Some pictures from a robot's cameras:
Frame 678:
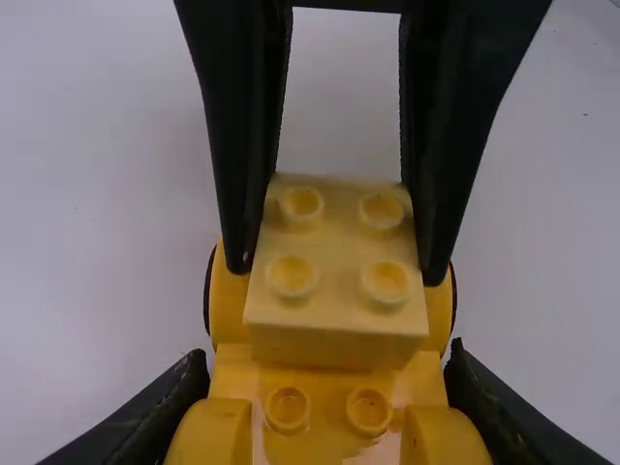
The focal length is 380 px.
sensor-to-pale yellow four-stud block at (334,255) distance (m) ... 0.076
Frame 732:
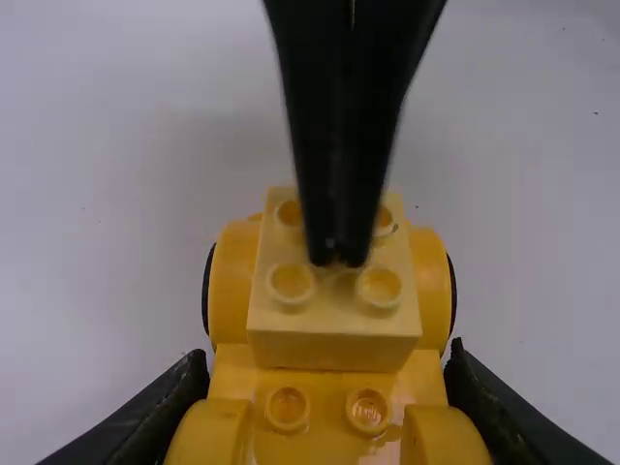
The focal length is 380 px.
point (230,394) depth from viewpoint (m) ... 0.075
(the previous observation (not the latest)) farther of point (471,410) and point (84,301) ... point (84,301)
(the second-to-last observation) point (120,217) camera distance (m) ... 0.135
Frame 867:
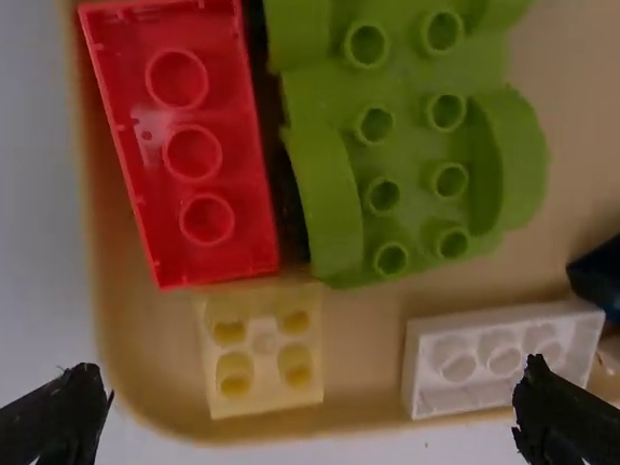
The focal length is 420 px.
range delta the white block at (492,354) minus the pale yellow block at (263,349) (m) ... 0.027
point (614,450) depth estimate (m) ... 0.066
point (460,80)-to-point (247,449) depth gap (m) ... 0.049
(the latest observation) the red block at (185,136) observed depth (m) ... 0.094
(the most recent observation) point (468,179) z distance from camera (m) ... 0.100
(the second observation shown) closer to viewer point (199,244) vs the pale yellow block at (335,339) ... pale yellow block at (335,339)
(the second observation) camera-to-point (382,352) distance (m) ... 0.072
